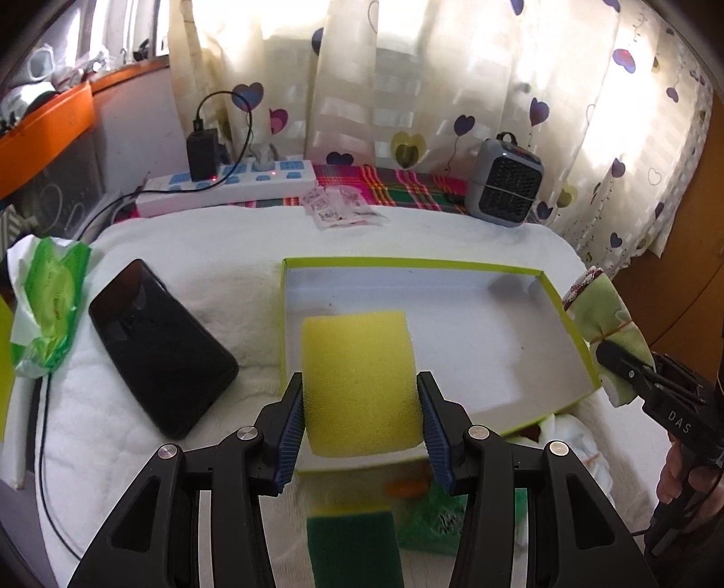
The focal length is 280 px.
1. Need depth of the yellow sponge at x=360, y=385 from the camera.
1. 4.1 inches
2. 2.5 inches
1
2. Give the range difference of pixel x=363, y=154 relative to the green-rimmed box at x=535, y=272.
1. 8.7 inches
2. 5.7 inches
2
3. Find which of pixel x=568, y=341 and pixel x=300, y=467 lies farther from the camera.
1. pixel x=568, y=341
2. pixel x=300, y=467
1
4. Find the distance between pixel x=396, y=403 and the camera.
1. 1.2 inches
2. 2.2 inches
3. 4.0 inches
3
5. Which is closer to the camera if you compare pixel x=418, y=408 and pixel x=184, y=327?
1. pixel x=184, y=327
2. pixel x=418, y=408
2
